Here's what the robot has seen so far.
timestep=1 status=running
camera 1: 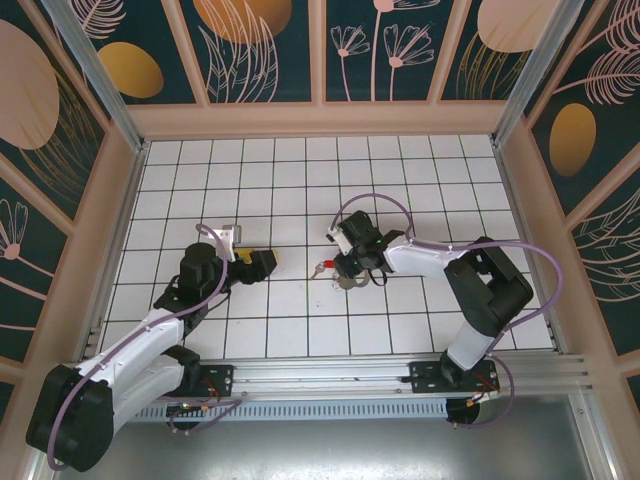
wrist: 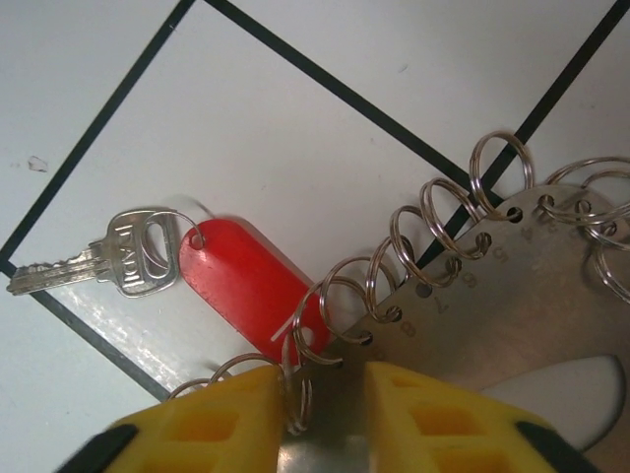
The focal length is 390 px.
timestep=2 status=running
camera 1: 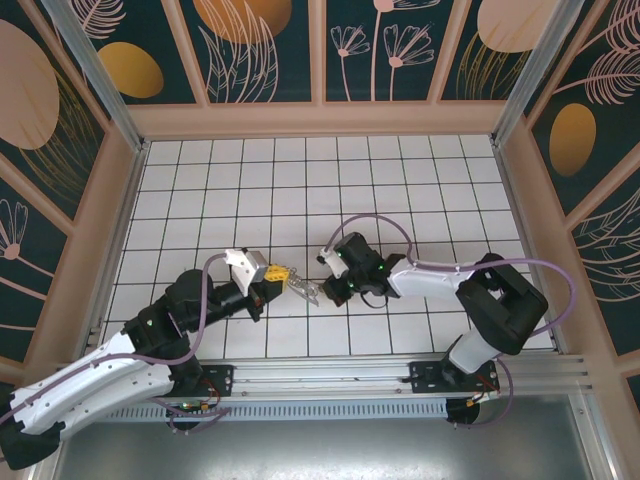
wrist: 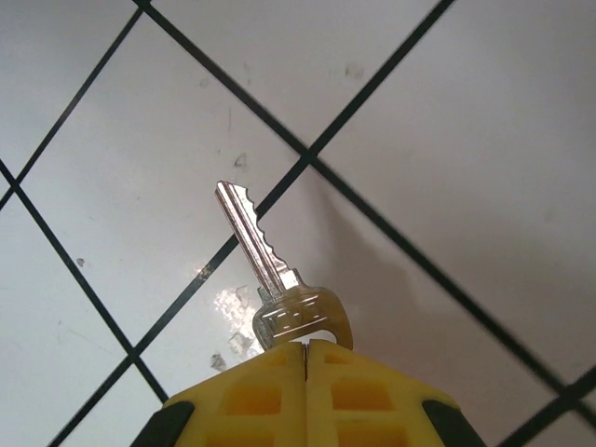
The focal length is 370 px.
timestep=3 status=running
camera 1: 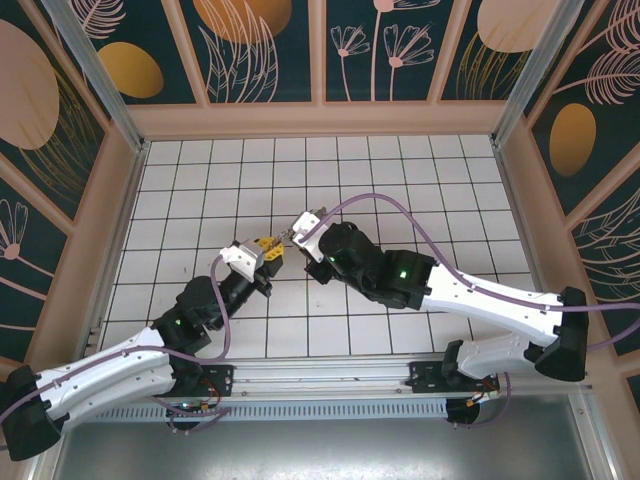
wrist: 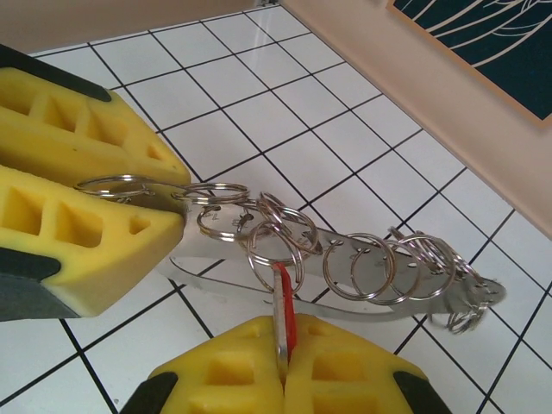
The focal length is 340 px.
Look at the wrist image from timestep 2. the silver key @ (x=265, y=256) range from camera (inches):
4
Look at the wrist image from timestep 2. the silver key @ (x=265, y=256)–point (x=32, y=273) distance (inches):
5
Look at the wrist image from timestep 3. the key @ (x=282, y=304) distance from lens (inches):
3
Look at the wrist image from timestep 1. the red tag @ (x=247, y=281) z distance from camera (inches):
4
